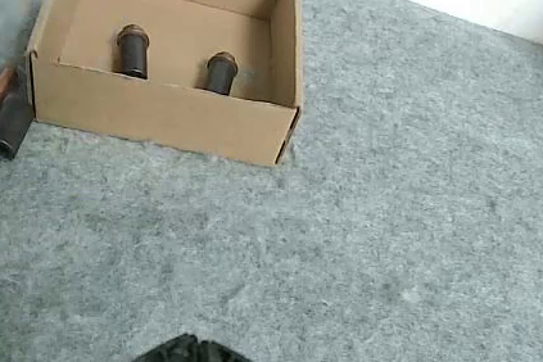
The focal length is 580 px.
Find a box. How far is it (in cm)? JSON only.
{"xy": [159, 112], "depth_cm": 33.0}
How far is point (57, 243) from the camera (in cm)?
29.9
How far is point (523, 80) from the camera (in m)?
0.500
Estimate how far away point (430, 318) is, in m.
0.332
